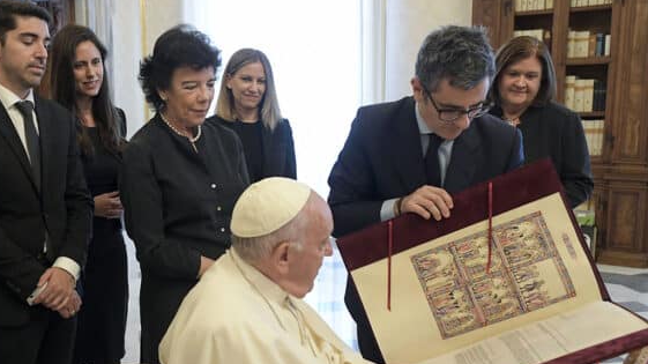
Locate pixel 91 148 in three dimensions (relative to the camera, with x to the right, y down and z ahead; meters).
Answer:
(-0.89, -0.13, 2.42)

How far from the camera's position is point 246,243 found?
1303 millimetres

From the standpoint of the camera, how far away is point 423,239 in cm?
146

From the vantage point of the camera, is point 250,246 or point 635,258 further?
point 635,258

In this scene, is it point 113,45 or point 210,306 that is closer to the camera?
point 210,306

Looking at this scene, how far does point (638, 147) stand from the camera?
514 centimetres

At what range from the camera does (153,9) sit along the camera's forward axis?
6520 millimetres

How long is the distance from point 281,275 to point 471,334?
1.48 ft

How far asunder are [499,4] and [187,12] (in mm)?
3128

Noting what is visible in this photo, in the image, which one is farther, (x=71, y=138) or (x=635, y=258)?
(x=635, y=258)

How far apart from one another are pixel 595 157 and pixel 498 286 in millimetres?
4368

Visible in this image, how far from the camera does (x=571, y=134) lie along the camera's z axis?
7.96 feet

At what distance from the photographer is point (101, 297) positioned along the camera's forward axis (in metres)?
2.42

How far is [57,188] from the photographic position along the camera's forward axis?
2050 mm

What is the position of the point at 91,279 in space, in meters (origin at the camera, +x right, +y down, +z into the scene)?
(-0.89, 0.37, 2.40)

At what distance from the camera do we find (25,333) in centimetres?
195

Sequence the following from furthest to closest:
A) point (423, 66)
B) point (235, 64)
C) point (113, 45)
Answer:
1. point (113, 45)
2. point (235, 64)
3. point (423, 66)

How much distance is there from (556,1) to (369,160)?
4237 millimetres

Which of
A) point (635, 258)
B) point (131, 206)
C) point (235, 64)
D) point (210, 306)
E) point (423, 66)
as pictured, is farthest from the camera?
point (635, 258)

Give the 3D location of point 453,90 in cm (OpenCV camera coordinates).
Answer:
(31, -22, 151)

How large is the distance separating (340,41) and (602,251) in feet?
10.0

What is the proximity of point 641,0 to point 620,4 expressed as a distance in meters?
0.15

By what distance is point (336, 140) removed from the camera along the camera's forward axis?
21.2 ft
